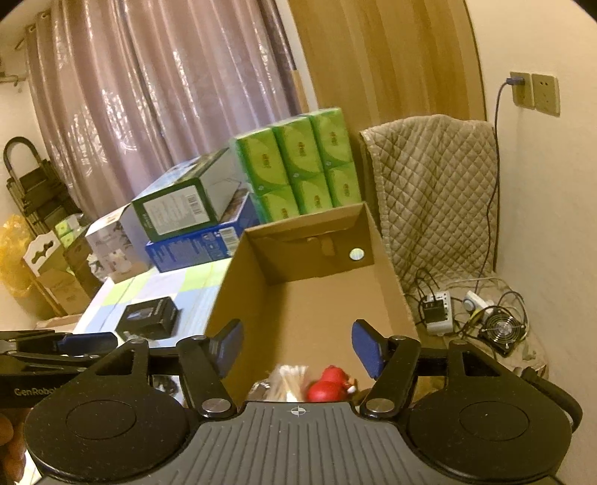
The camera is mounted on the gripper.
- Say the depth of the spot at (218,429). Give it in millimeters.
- Estimated at 49 millimeters.
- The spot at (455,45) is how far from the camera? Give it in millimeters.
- Maybe 505 millimeters.
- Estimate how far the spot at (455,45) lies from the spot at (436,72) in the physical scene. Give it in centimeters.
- Roughly 12 centimeters in a straight line.
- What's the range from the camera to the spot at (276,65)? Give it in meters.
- That's 1.20 meters.
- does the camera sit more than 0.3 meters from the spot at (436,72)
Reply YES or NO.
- YES.
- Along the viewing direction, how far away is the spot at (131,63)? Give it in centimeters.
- That's 112 centimeters.
